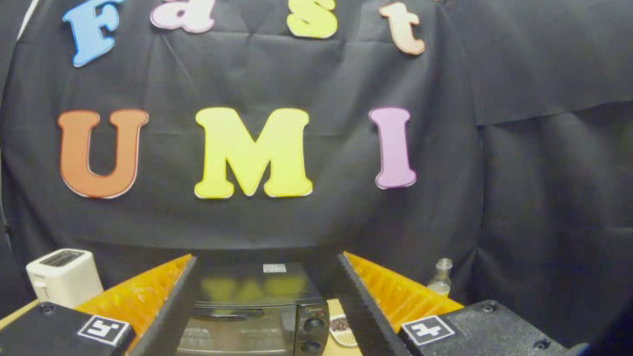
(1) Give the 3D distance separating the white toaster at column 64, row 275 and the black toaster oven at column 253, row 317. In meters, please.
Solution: Straight line: 0.461 meters.
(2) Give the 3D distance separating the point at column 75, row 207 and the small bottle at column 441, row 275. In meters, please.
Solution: Straight line: 1.055 meters.
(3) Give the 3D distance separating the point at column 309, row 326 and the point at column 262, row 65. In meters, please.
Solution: Straight line: 0.804 meters.
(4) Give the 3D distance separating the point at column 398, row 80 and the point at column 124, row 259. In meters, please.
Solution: Straight line: 1.132 meters.
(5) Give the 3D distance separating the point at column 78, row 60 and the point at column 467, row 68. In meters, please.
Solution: Straight line: 1.517 meters.
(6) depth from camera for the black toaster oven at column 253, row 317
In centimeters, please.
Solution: 39.6 centimeters or so.
